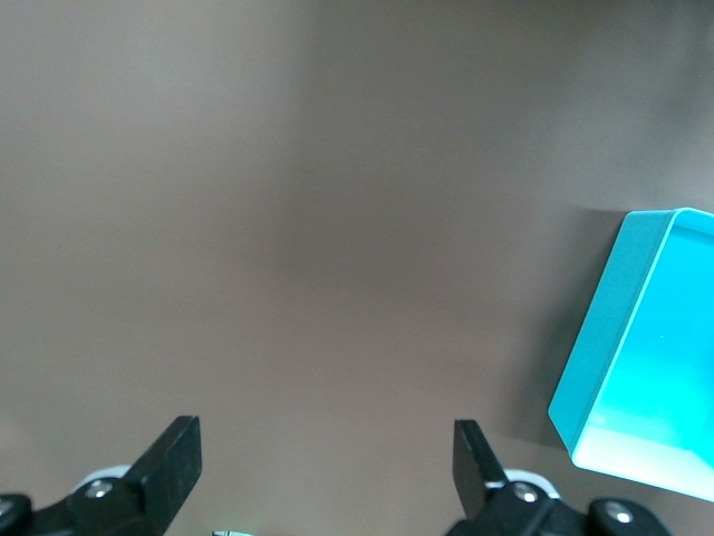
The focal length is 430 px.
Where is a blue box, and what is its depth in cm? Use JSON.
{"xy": [630, 412], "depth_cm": 60.8}
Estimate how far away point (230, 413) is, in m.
0.615
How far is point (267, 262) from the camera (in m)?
0.565
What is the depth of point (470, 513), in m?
0.123
